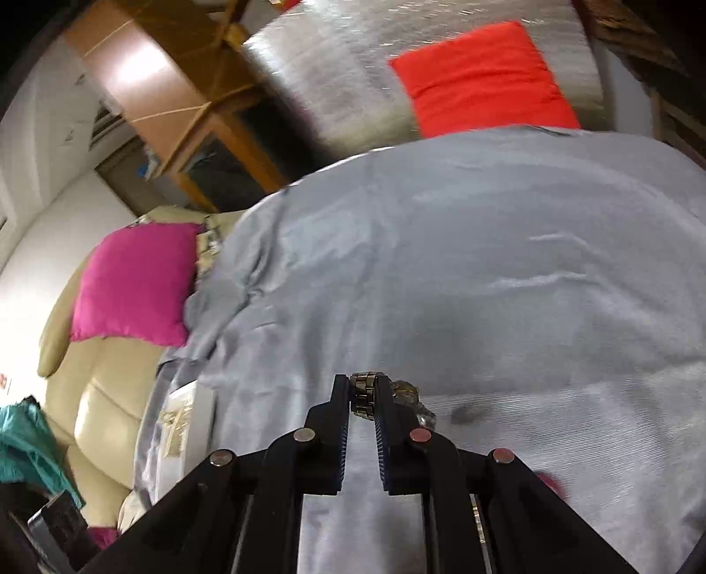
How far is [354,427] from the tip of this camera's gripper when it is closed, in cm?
14.6

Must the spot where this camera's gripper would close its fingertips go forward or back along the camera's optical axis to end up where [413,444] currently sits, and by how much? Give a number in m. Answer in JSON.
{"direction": "back", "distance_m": 0.055}

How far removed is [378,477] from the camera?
206 millimetres

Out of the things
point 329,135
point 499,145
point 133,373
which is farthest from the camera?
point 329,135

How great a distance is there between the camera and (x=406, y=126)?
71.2cm

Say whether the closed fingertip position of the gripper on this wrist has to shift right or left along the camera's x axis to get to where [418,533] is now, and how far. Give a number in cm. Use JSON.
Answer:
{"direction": "right", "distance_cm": 4.6}

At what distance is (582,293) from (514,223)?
13.6cm

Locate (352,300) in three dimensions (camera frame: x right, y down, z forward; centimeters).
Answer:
(-0.7, -1.5, 36.3)

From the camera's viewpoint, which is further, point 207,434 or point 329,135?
point 329,135

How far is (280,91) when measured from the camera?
25.67 inches

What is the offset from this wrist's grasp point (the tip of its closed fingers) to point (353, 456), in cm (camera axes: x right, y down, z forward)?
(-0.5, 10.0, 10.4)

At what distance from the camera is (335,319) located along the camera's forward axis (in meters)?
0.357

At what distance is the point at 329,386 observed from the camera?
11.60 inches

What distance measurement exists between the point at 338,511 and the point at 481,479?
199 mm

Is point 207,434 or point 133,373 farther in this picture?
point 133,373

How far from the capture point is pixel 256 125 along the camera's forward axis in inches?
26.80

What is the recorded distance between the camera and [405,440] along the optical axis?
0.077 metres

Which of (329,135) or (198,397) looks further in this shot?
(329,135)

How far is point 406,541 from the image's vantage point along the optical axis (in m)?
0.155

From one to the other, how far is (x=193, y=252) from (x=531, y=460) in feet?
2.622

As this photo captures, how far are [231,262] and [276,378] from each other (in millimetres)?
353

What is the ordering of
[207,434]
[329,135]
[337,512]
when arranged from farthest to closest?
[329,135]
[207,434]
[337,512]

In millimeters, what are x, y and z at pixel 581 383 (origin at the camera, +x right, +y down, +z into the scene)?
(173, 55, 152)

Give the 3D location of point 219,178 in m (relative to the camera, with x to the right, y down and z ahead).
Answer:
(-0.490, -0.477, 0.795)

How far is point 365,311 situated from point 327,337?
0.193 feet

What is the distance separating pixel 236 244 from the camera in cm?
57.6

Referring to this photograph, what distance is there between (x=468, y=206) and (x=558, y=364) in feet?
0.877
